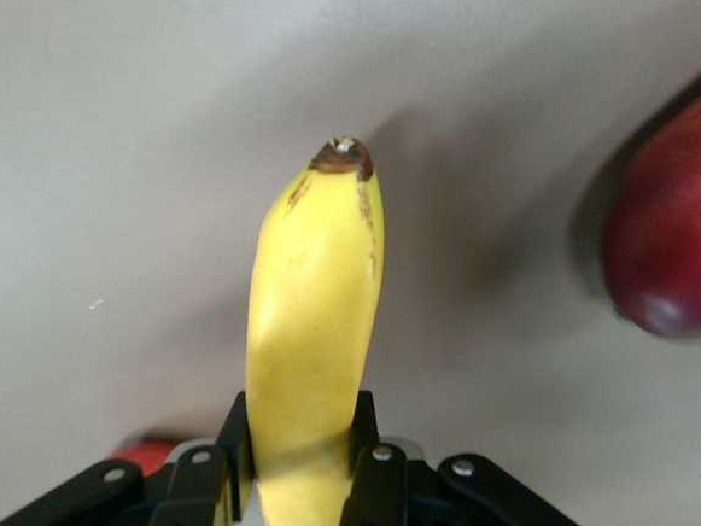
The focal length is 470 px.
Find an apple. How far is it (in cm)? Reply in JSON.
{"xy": [659, 249], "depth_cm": 14.4}
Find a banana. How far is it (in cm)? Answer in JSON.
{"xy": [315, 285], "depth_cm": 11.8}
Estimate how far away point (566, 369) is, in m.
0.22
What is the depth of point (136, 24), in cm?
17.4
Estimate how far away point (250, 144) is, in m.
0.19
